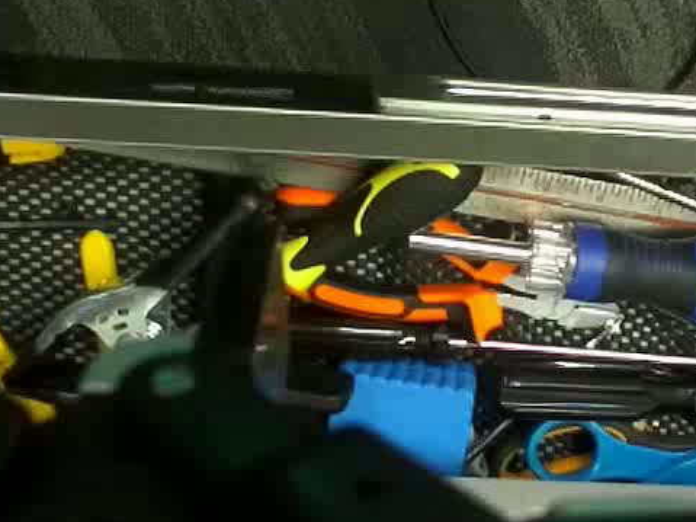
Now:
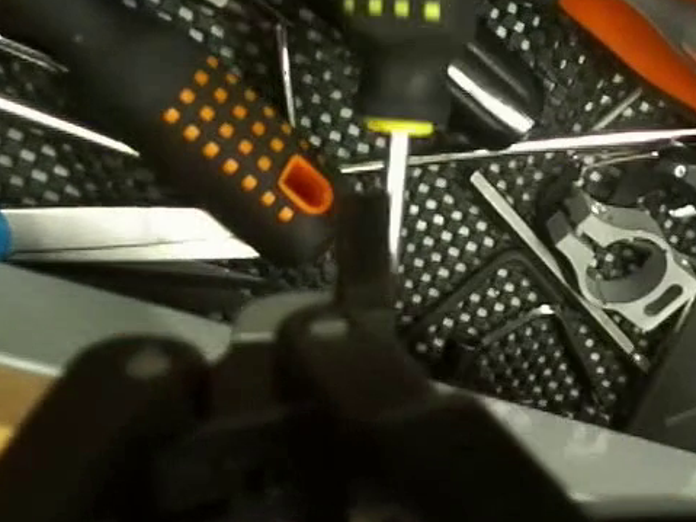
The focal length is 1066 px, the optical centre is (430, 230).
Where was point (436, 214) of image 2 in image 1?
out of view
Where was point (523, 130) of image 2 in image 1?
out of view
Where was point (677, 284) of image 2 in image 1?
out of view
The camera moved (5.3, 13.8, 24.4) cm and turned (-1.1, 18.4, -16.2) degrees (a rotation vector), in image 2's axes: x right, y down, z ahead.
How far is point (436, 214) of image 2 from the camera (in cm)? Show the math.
Same point in image 1: out of view, so can't triangulate
Depth ~ 39.1 cm
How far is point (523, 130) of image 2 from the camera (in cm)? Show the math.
Same point in image 1: out of view, so can't triangulate
Depth ~ 36.0 cm
